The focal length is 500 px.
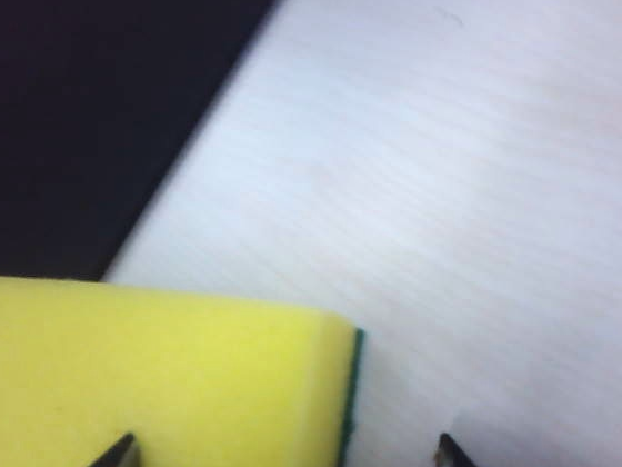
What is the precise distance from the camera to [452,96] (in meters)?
0.13

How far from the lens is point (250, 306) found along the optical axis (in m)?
0.09

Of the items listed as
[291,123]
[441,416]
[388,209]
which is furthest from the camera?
[291,123]

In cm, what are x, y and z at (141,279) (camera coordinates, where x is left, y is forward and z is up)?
(4.8, 14.5, -1.3)

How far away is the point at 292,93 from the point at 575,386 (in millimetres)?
104

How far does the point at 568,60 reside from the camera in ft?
0.39

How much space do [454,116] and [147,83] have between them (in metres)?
0.10

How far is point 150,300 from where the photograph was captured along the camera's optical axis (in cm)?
9.8

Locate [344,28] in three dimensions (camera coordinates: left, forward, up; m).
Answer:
(-0.010, 0.150, 0.060)

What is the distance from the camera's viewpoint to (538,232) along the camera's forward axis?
10.7 centimetres

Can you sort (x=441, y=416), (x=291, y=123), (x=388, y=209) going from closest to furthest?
(x=441, y=416) → (x=388, y=209) → (x=291, y=123)

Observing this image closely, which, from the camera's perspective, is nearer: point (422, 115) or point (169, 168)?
point (422, 115)

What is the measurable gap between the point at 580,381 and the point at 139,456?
8.1cm

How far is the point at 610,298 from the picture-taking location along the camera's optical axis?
0.10 m

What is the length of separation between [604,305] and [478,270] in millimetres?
25

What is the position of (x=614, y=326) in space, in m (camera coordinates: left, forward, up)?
(-0.058, 0.095, -0.018)

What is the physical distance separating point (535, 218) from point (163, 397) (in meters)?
0.08

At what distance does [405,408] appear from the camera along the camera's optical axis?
10.4cm

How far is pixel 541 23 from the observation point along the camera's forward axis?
0.12 metres

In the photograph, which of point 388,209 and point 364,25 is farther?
point 364,25

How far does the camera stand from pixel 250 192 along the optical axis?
141 mm

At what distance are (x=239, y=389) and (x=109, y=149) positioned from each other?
10.9 cm

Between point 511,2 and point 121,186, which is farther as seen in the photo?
point 121,186
